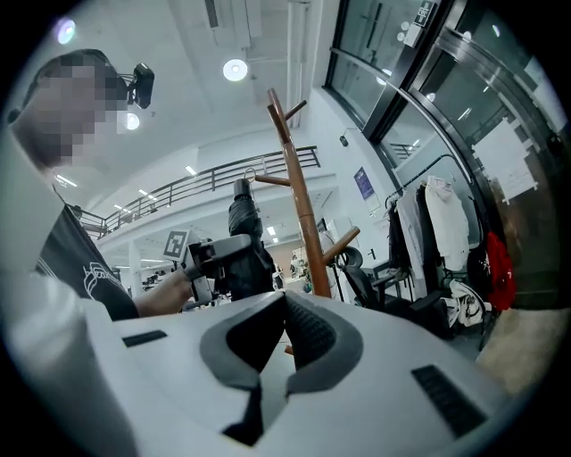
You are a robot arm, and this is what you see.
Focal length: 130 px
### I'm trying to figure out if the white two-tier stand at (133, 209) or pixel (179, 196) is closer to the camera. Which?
I don't see any white two-tier stand in this image.

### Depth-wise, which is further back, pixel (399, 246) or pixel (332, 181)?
Pixel (332, 181)

